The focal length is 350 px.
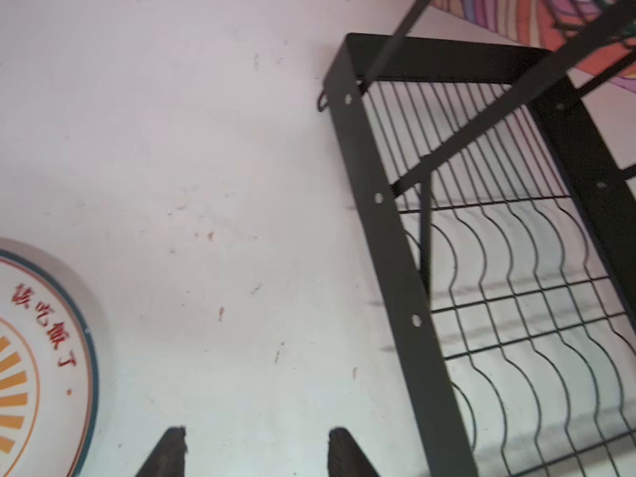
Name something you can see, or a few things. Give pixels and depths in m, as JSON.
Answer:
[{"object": "dish rack", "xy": [403, 278], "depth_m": 0.288}, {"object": "counter", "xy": [157, 159], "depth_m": 0.299}]

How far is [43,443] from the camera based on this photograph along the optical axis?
0.195 meters

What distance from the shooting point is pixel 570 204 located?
462mm

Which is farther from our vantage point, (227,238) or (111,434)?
(227,238)

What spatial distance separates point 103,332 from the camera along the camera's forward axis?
0.236 metres

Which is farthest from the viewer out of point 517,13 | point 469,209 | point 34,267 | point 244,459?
point 517,13

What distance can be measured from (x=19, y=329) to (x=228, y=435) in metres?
0.164

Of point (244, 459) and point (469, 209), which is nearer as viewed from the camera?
point (244, 459)

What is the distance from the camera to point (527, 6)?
1.904ft

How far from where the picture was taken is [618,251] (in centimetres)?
42.3

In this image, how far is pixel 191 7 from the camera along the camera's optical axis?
37.5cm

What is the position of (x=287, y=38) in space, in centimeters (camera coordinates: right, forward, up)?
(-3.8, 41.2, 21.4)

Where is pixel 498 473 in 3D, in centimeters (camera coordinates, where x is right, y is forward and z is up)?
(14.5, 31.7, -18.2)

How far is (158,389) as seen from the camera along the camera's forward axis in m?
0.239

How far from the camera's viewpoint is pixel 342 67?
0.339 m

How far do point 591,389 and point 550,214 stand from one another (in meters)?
0.171

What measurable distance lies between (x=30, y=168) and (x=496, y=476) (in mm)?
449

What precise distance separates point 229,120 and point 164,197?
0.338 ft
